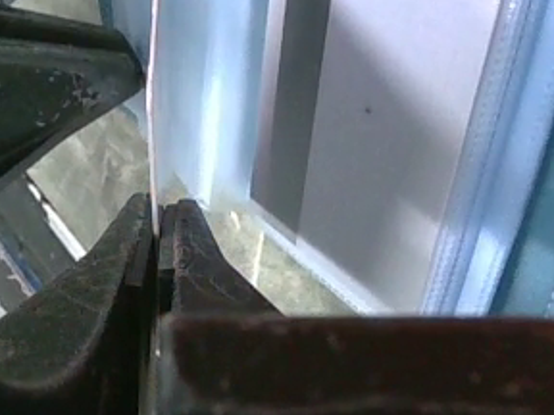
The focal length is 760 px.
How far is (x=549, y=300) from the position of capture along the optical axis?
150 mm

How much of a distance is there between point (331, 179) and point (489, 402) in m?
0.138

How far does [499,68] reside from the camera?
0.426ft

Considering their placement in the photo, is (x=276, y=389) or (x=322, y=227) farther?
(x=322, y=227)

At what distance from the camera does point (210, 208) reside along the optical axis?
0.227m

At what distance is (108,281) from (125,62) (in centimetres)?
12.3

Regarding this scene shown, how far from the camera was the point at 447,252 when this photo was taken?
15.4 centimetres

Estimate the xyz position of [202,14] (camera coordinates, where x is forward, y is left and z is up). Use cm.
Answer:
(18.6, 1.9, 4.9)

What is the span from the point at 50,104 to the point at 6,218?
7.90 inches

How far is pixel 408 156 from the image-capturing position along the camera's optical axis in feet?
0.498

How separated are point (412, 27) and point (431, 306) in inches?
2.31

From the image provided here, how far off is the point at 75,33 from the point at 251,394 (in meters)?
0.188

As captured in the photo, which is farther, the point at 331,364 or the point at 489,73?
the point at 489,73

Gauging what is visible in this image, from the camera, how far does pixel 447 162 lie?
0.478ft

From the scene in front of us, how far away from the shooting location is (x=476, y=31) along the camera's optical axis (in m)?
0.130

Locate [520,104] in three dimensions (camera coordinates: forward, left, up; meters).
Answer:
(0.131, -0.041, 0.018)

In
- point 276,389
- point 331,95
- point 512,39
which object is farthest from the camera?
point 331,95

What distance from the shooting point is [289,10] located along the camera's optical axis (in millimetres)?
160

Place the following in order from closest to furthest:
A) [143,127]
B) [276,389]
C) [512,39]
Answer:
1. [276,389]
2. [512,39]
3. [143,127]

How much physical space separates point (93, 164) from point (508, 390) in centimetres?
26.7

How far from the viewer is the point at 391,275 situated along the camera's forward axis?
16.8 cm

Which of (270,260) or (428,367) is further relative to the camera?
(270,260)

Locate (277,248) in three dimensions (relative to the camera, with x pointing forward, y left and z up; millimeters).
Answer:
(217, 0, -11)
